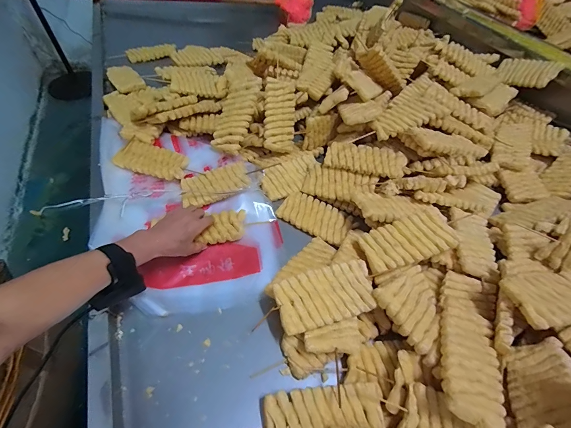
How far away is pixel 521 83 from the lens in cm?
80.9

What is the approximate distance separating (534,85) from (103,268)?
1.05 m

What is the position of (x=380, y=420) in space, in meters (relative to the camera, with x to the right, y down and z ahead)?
(0.119, 0.259, 0.374)

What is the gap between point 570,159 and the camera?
0.67 meters

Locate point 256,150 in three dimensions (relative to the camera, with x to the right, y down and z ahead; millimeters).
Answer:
(-71, -154, 716)

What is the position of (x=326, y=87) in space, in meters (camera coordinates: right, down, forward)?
(0.102, -0.318, 0.750)

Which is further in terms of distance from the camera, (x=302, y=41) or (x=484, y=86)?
(x=302, y=41)

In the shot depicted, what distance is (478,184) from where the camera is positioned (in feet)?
2.22

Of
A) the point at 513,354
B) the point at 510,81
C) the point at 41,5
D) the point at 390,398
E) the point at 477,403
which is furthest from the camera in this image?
the point at 41,5

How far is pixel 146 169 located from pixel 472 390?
0.66 meters

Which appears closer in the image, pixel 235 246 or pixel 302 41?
pixel 235 246

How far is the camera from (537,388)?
1.227 ft

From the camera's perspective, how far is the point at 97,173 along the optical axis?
637 mm

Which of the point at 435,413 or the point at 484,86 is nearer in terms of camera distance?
the point at 435,413

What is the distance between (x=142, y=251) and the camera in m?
0.43

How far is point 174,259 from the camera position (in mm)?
537

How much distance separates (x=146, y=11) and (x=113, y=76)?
0.69 metres

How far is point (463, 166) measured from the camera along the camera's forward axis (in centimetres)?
60.3

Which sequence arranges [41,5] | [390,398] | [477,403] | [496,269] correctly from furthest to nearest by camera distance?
1. [41,5]
2. [496,269]
3. [390,398]
4. [477,403]

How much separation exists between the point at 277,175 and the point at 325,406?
0.45 m

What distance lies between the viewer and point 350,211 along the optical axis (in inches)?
25.19

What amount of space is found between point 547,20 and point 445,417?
62.52 inches

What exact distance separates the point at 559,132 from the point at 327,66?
63.6 centimetres
